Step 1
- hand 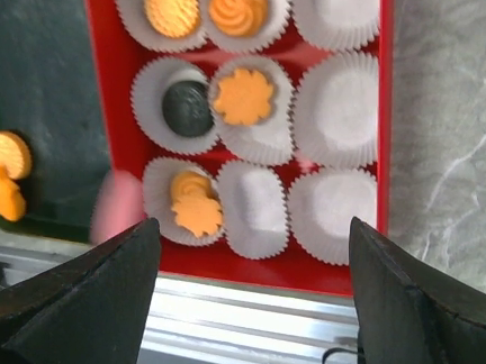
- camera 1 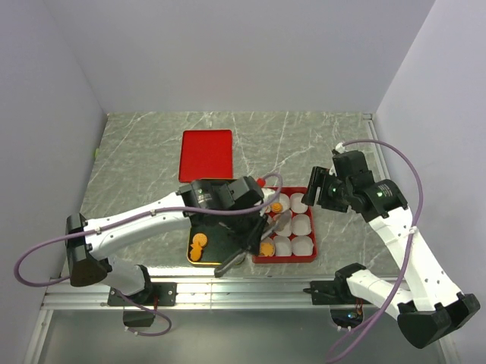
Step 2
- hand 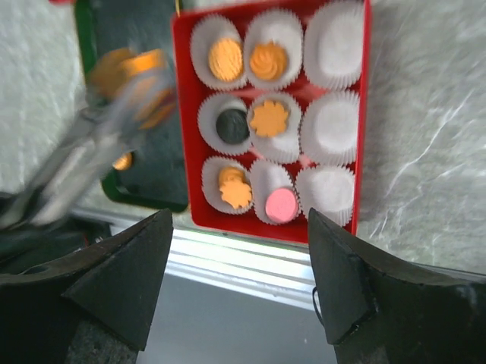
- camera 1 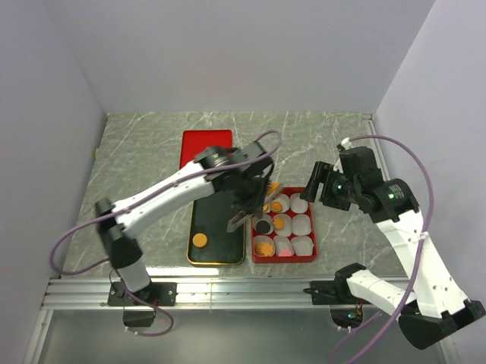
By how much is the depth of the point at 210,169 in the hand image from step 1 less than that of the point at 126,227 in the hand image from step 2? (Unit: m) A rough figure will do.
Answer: 0.16 metres
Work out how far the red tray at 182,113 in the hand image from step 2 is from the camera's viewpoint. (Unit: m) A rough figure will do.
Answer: 0.35 metres
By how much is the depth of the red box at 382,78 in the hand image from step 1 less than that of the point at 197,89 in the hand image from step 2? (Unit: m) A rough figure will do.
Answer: 0.11 metres
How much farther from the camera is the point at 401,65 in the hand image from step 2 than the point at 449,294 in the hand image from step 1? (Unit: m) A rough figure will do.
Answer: 0.22 metres
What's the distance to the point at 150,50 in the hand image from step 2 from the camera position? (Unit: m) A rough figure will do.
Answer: 0.41 metres
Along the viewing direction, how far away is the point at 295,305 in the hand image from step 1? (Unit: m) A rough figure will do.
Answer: 0.39 metres
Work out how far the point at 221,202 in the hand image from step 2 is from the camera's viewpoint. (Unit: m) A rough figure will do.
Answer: 0.40 metres
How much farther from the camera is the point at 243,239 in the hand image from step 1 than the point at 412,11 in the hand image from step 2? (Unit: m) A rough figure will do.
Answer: 0.08 metres
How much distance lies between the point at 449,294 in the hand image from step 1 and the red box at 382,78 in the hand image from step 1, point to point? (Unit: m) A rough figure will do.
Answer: 0.19 metres
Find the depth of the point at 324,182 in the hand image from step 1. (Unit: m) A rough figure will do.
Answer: 0.34 metres
